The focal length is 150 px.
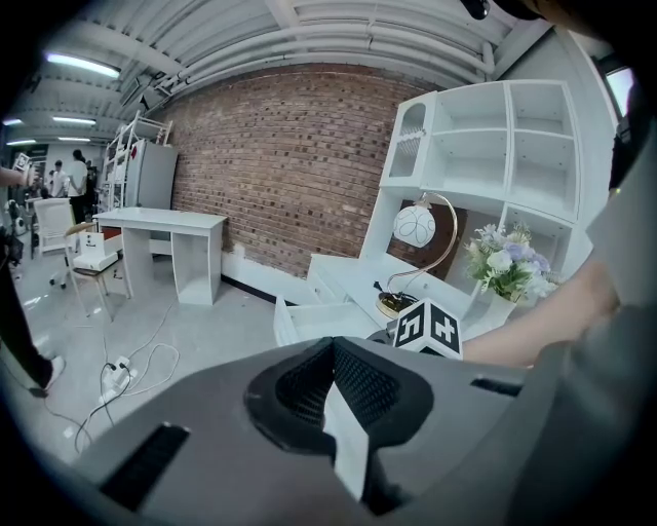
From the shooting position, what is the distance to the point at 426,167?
0.672m

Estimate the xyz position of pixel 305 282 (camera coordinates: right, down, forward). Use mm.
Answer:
(-238, 200, 1480)

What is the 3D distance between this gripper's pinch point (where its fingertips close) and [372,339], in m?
0.192

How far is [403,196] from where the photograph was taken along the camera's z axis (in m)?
0.977

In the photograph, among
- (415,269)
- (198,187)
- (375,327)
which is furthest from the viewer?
(198,187)

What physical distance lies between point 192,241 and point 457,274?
8.308 feet

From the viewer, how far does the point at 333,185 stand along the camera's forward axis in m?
1.222

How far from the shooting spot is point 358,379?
71mm

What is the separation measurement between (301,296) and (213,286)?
85.7cm

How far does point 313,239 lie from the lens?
1365 millimetres

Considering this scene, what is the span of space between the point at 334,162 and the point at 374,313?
1221 millimetres

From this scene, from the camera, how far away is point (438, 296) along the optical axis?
758 mm

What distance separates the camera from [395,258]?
108.7cm

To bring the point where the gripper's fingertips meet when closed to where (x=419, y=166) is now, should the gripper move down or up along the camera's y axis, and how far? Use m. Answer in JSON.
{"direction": "up", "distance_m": 0.551}

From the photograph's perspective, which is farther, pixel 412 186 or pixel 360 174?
pixel 360 174

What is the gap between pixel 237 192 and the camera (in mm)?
1384

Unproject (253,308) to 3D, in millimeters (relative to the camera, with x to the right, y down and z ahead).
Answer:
(-751, 464, 1393)

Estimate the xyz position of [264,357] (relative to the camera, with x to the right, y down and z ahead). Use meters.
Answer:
(-0.036, 0.052, 0.073)

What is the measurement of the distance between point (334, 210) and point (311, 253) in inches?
16.96

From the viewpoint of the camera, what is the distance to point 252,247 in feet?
4.907

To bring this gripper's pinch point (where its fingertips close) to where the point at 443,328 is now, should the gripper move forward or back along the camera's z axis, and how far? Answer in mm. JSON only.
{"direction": "forward", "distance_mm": 41}

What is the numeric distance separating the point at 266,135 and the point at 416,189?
4.711 feet

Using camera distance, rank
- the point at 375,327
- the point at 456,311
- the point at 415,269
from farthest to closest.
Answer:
the point at 415,269 > the point at 456,311 > the point at 375,327

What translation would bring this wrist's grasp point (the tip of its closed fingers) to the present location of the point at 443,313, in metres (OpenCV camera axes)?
(0.137, 0.014, 0.057)

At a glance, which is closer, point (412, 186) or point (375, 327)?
point (375, 327)

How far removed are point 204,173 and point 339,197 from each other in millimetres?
1654

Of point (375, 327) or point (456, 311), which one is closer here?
point (375, 327)
